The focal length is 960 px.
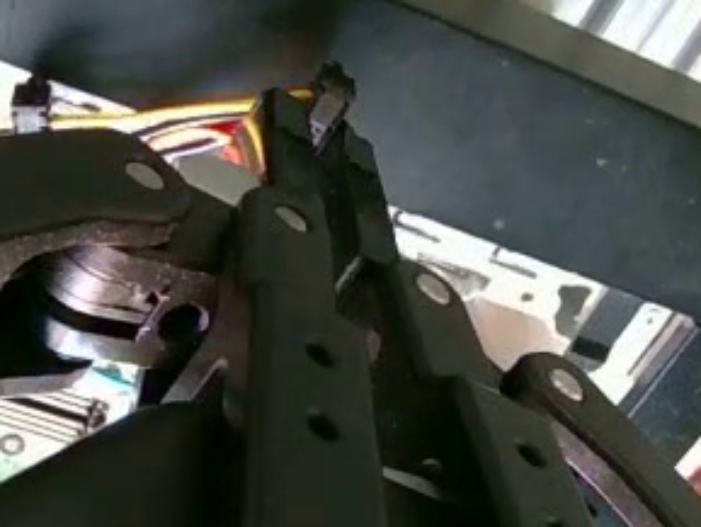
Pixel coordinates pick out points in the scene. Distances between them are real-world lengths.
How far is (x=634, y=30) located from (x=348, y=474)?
31.4 cm

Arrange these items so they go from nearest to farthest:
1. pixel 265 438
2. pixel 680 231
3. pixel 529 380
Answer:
pixel 265 438
pixel 529 380
pixel 680 231

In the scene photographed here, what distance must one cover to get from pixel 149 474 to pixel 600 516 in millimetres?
60

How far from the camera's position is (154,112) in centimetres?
15.9

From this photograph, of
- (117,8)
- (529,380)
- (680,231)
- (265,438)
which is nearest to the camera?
(265,438)

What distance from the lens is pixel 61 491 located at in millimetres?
72

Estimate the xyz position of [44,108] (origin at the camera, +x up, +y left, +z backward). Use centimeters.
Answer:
(2.6, 5.2, -15.8)

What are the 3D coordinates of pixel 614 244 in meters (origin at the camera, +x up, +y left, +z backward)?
(0.004, -0.050, -0.190)

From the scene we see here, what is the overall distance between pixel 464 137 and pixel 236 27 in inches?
1.79

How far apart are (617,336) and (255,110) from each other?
100mm

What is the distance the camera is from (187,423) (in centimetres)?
8.6

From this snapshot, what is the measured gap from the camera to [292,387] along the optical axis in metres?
0.085

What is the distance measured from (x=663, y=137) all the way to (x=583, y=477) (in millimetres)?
83

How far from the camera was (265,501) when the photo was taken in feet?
0.235

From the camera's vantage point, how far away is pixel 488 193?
181 millimetres

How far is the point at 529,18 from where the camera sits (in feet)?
0.649

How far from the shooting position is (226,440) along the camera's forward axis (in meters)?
0.084

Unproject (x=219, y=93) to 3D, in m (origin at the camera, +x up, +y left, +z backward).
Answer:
(0.029, 0.023, -0.163)

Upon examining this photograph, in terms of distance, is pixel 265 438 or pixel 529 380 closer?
pixel 265 438

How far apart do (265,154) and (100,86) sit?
0.039 m

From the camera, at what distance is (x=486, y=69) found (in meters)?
0.168
